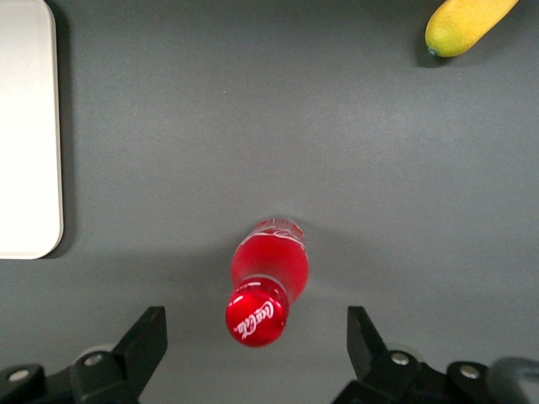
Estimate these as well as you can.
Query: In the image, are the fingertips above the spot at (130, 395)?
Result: Yes.
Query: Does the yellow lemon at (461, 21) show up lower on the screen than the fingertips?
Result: No.
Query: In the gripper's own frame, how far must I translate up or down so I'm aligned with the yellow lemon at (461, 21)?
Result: Go 18.6 centimeters up.
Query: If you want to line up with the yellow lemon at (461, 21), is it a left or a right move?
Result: Pretty sure it's right.
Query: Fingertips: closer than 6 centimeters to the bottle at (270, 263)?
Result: yes
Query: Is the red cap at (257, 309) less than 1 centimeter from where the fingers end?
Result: no
